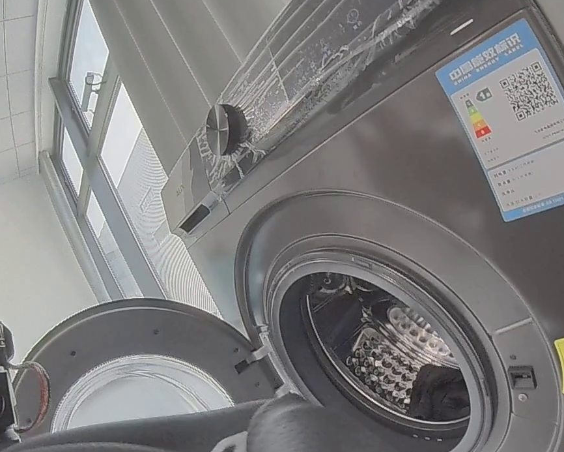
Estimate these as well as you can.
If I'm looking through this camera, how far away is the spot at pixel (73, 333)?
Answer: 43.4 centimetres
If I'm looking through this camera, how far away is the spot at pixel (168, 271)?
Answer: 253.4 centimetres
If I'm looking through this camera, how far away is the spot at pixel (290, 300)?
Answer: 46.1 centimetres
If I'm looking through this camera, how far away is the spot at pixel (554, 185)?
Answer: 17.4 centimetres
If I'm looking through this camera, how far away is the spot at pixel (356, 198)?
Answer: 29.5 centimetres
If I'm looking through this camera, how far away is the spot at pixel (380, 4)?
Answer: 20.5 centimetres
